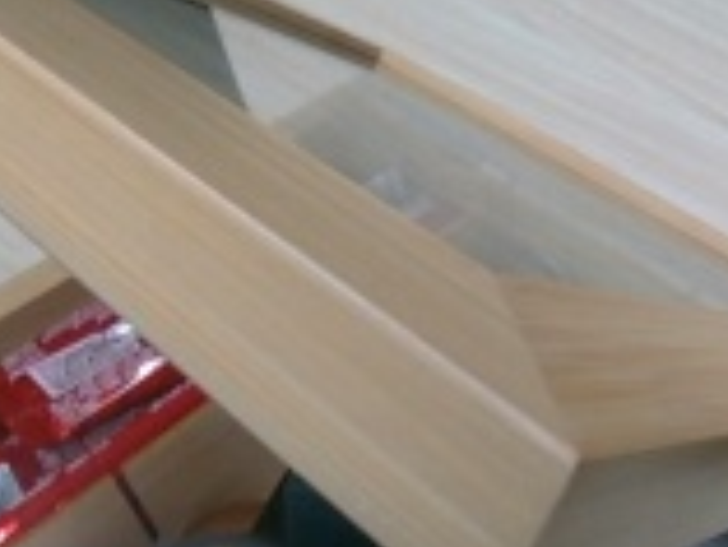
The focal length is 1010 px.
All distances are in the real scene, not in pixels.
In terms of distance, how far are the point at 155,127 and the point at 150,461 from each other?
0.616 feet

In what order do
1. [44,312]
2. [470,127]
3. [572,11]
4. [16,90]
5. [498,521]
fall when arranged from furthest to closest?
[572,11] > [470,127] > [44,312] > [16,90] > [498,521]

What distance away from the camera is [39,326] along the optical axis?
307 millimetres

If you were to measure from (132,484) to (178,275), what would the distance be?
19.4 centimetres

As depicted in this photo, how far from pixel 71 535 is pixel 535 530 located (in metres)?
0.21

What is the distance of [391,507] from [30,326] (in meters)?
0.26

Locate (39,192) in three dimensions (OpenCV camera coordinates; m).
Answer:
(-0.026, -0.006, 0.089)

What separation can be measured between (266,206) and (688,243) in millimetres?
226

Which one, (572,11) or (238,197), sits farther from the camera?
(572,11)

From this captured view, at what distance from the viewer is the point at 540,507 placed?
0.199 feet

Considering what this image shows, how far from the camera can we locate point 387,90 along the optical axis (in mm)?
338

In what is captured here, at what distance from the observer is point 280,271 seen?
7.3 cm

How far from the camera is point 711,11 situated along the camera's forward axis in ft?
1.64

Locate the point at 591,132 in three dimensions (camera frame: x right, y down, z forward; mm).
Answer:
(102, -63, 443)

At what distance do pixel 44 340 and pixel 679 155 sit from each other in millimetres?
265

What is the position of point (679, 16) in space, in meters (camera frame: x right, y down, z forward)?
(0.161, -0.132, 0.500)

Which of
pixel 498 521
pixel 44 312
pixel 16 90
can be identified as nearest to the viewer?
pixel 498 521

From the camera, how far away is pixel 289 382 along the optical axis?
2.86 inches

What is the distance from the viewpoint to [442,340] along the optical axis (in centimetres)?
6.8

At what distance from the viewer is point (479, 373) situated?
0.07 metres

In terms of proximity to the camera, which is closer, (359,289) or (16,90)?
(359,289)

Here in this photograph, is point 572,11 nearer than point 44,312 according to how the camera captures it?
No

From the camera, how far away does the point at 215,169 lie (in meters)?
0.08
